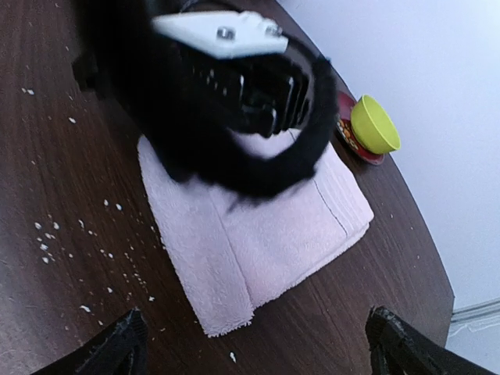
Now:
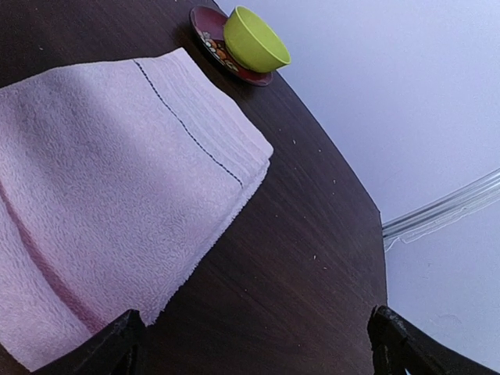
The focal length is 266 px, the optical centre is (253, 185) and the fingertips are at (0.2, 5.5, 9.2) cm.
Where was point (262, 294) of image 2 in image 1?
[338, 319]
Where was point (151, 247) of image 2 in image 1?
[284, 255]
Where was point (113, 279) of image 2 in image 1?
[260, 268]
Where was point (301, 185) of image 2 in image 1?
[389, 251]
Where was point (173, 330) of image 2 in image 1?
[274, 315]
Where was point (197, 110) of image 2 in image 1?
[326, 176]
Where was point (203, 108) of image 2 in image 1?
[330, 175]
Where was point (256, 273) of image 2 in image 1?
[338, 302]
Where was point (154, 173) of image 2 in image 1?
[294, 211]
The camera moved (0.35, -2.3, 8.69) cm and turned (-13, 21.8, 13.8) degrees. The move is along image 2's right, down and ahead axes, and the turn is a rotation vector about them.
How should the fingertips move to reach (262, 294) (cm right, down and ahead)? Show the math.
Same point in image 1: (338, 319)
Lens distortion: too large to triangulate
Depth by eye ≈ 20.7 cm
Right of the camera ≈ 0.8 cm
Down from the camera ≈ 9.0 cm
Offset = (right, down, depth) − fingertips = (0.8, 9.0, 20.7) − (0.2, 5.5, 9.2) = (0.6, 3.5, 11.5) cm
Would closing now pinch that exact spot? no
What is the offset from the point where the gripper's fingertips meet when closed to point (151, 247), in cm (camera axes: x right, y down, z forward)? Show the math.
Same point in image 1: (284, 255)
Lens distortion: small
Corrected for the turn = (284, 255) rotated by (13, -21.8, -13.8) degrees = (191, 197)
Parallax in y = 197 − 247 = -50 px
Pixels from centre = 197 − 185 = 12 px
Depth = (focal length × move down − pixels from centre × move ahead) ÷ parallax = (266 × (-2.3) − 12 × 8.69) ÷ (-50) = (-611.8 − 104.28) ÷ (-50) = -716.08 ÷ (-50) = 14.3 cm
Right of the camera ≈ -5.9 cm
Down from the camera ≈ 3.5 cm
Offset = (right, down, depth) − fingertips = (-5.9, 3.5, 14.3) − (0.2, 5.5, 9.2) = (-6.1, -2.0, 5.1) cm
Would closing now pinch that exact spot? no
